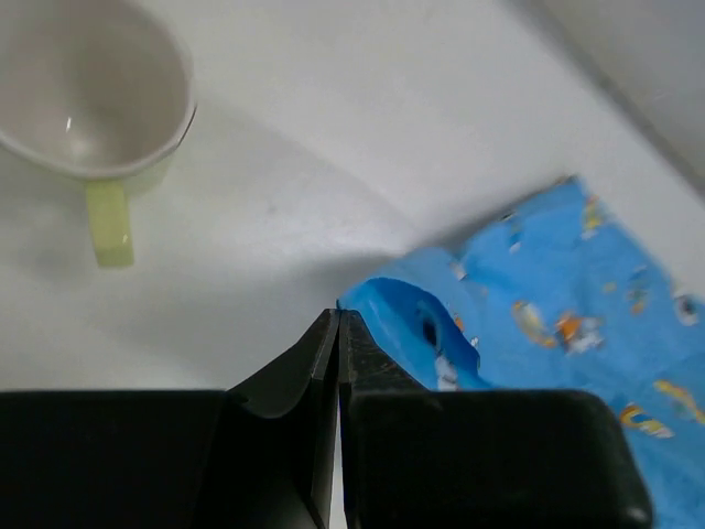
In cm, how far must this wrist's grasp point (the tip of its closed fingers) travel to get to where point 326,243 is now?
17.9

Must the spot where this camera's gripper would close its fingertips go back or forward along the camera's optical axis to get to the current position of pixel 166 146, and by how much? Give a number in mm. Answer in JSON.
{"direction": "forward", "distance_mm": 28}

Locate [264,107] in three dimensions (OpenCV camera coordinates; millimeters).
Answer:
(-65, -116, 306)

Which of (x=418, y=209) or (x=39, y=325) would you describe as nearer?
(x=39, y=325)

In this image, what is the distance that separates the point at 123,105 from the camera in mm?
208

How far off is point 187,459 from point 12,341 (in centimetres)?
28.1

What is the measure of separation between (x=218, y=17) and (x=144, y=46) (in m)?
0.14

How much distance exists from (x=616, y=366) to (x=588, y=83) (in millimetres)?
303

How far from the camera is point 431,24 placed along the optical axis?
0.37 metres

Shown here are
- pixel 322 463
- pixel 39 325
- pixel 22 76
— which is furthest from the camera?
pixel 39 325

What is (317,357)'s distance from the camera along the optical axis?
0.10 meters

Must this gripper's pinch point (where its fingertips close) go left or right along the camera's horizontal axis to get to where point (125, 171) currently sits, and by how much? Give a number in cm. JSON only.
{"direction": "left", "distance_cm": 8.7}

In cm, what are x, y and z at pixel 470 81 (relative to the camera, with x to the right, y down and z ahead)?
(10.4, -17.0, 38.5)

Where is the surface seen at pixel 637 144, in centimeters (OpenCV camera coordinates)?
(32.1, -14.4, 48.7)

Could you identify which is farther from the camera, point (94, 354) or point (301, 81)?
point (301, 81)

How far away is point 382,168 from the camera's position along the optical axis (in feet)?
1.13

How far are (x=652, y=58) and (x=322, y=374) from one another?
0.54 metres

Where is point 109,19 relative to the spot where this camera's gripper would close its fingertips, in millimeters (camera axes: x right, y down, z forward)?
(-94, -118, 24)

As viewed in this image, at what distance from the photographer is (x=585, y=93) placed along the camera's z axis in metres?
0.45

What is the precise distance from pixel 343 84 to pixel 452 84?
10.6 cm

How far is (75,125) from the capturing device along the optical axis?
0.824 feet

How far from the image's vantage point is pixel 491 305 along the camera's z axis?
37.5 cm

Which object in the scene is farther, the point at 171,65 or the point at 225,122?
the point at 225,122

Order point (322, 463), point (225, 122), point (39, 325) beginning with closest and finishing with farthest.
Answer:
point (322, 463) → point (39, 325) → point (225, 122)

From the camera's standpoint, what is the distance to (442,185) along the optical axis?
1.210ft

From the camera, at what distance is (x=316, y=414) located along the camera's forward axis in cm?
8.3

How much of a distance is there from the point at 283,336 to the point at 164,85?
0.18 meters
